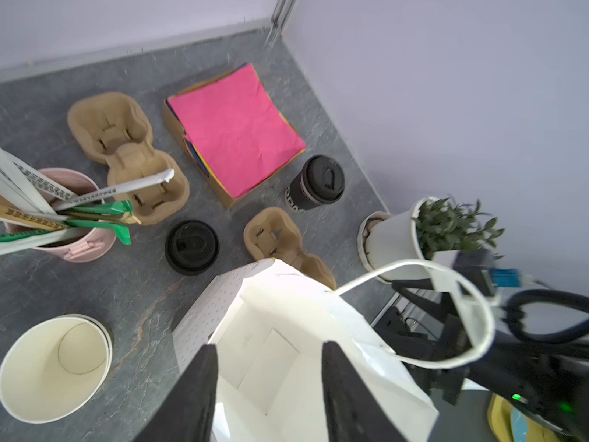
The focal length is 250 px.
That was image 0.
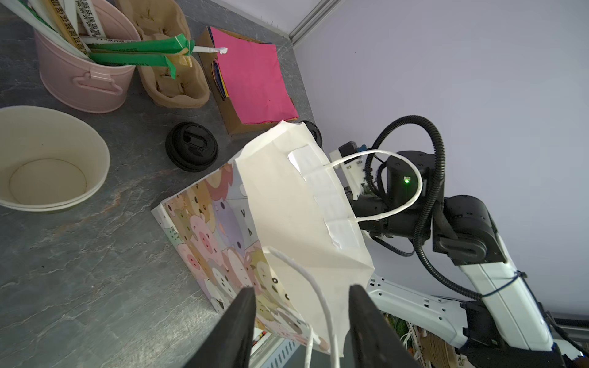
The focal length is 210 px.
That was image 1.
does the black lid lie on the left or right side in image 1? left
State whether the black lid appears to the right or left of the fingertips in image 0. left
